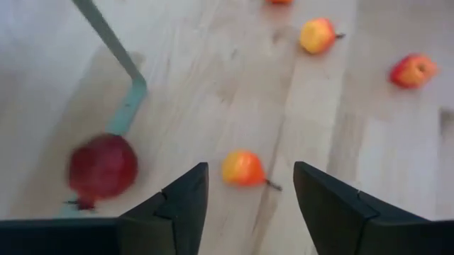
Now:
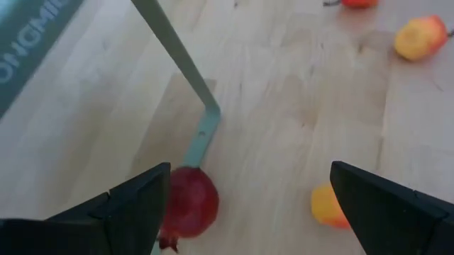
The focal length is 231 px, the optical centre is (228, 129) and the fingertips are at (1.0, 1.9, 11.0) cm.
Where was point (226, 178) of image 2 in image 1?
[149, 146]
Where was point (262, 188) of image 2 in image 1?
[183, 155]
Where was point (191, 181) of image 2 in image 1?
[110, 146]
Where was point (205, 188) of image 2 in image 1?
[124, 152]
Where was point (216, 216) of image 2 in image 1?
[135, 180]
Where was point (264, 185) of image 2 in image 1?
[185, 152]
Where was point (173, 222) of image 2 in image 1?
[89, 183]
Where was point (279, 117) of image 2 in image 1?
[201, 93]
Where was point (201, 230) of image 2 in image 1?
[120, 191]
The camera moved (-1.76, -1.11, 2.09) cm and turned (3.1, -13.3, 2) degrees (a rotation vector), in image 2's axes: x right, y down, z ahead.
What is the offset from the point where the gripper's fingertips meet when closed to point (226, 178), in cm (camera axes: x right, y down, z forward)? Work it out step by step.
In image 1: (149, 146)
Lens distortion: small
Without the rotation = (149, 146) rotated by (-3.1, 13.3, -2) degrees = (206, 159)
Shift in x = 206 − 226 = -20 px
Pixels from centre = 206 − 228 = -22 px
Depth = (focal length × move right − pixels from centre × move ahead) / shift = (231 × (-1.76) − (-22) × 2.09) / (-20) = (-406.56 − (-45.98)) / (-20) = -360.58 / (-20) = 18.0 cm
Right of the camera = (x − centre x) × depth / focal length = (226 − 228) × 18.0 / 231 = -0.2 cm
Down from the camera = (y − centre y) × depth / focal length = (178 − 129) × 18.0 / 231 = 3.8 cm
From the fingertips = (right, down, depth) − fingertips = (-0.2, 3.8, 18.0) − (1.0, 1.9, 11.0) = (-1.2, 1.9, 7.0) cm
Between the fingers? no
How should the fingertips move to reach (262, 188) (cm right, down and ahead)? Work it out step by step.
In image 1: (183, 155)
Lens distortion: small
Without the rotation = (183, 155) rotated by (-3.1, 13.3, -2) degrees = (238, 168)
Shift in x = 238 − 262 = -24 px
Pixels from centre = 238 − 228 = 10 px
Depth = (focal length × move right − pixels from centre × move ahead) / shift = (231 × (-1.76) − 10 × 2.09) / (-24) = (-406.56 − 20.9) / (-24) = -427.46 / (-24) = 17.8 cm
Right of the camera = (x − centre x) × depth / focal length = (262 − 228) × 17.8 / 231 = 2.6 cm
Down from the camera = (y − centre y) × depth / focal length = (188 − 129) × 17.8 / 231 = 4.5 cm
From the fingertips = (right, down, depth) − fingertips = (2.6, 4.5, 17.8) − (1.0, 1.9, 11.0) = (1.6, 2.6, 6.8) cm
Between the fingers? no
